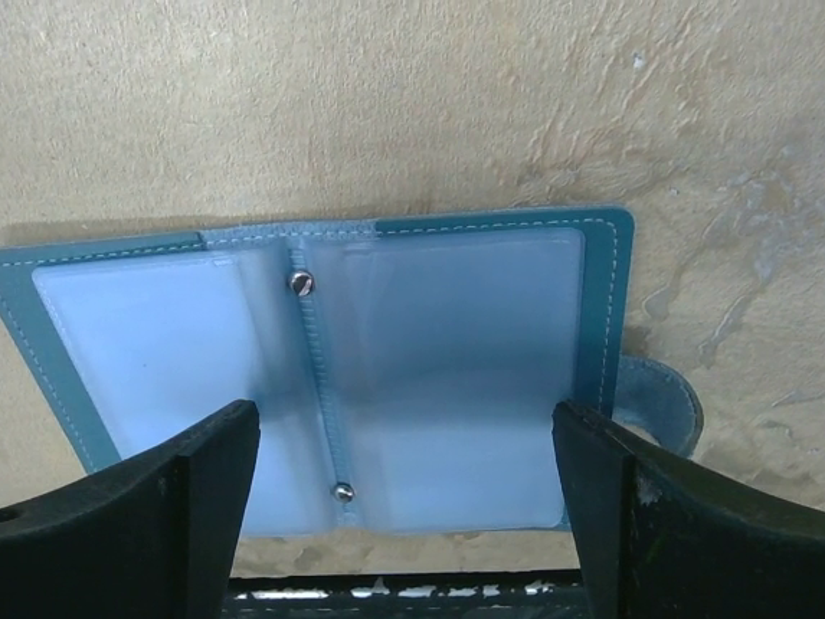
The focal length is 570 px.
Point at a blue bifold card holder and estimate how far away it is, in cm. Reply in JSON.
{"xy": [405, 351], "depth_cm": 14.6}
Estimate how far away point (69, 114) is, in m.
0.13
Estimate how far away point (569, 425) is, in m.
0.14
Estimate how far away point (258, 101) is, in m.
0.12
